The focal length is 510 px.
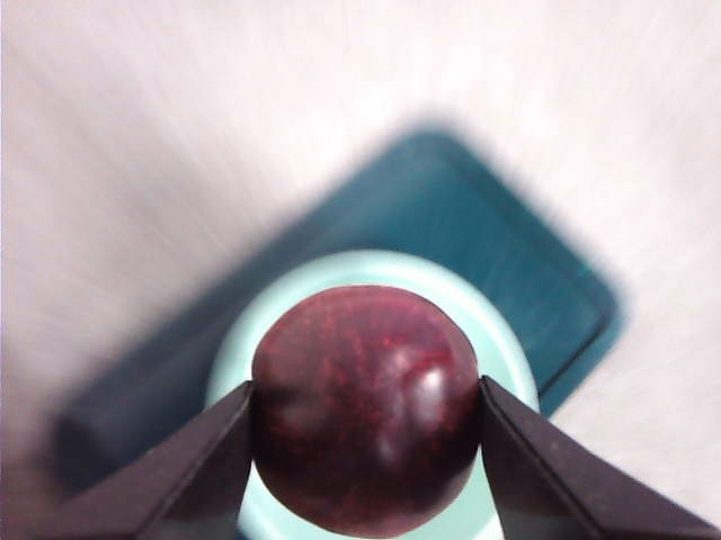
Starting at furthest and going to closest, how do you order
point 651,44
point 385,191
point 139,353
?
point 651,44, point 385,191, point 139,353

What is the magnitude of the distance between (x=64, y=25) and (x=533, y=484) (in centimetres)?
35.7

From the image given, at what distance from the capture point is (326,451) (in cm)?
9.8

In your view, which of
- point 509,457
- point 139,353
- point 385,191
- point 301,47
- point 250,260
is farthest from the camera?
point 301,47

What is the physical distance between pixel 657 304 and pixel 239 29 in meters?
0.301

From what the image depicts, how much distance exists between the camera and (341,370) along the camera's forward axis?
0.100 meters

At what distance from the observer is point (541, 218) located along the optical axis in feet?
0.994

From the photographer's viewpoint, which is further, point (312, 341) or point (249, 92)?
point (249, 92)

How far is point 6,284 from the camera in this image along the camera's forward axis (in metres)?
0.262

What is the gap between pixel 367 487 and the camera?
9.8 cm

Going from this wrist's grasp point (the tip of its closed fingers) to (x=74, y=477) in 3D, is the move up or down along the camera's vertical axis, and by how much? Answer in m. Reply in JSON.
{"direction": "down", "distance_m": 0.066}

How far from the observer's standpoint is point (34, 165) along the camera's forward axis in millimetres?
282

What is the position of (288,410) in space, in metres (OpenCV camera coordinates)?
(-0.016, 0.028, 0.103)

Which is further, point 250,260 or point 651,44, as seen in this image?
point 651,44

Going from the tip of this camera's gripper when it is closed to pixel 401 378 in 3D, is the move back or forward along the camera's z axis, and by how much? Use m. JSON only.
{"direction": "back", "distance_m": 0.024}

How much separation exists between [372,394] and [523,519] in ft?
0.115

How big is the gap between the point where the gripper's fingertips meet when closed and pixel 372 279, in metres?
0.112

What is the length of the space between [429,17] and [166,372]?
27.5 cm

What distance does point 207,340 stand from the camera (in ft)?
0.858

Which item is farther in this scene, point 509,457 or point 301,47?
point 301,47

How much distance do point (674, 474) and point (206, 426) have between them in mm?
264

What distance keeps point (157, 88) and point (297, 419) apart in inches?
10.59

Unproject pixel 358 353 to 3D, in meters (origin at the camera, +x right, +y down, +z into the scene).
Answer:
(-0.002, 0.017, 0.102)

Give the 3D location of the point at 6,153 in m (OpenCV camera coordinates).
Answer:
(-0.200, -0.065, 0.283)

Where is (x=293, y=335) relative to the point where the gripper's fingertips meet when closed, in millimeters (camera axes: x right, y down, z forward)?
(-17, -16, -13)

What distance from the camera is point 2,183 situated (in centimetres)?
27.7

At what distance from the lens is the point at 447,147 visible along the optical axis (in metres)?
0.311
